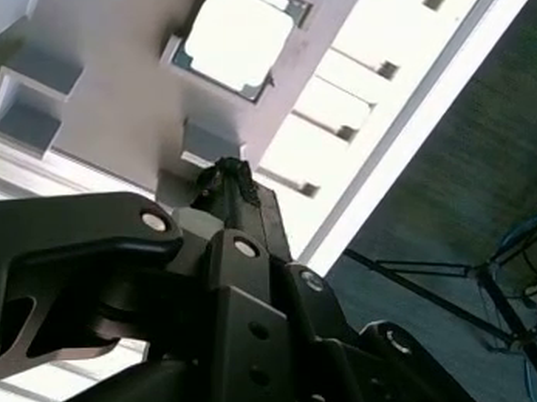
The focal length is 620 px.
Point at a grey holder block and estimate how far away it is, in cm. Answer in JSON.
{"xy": [34, 85], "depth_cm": 28.5}
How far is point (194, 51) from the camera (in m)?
0.299
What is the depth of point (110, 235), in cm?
10.6
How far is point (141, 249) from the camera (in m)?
0.108
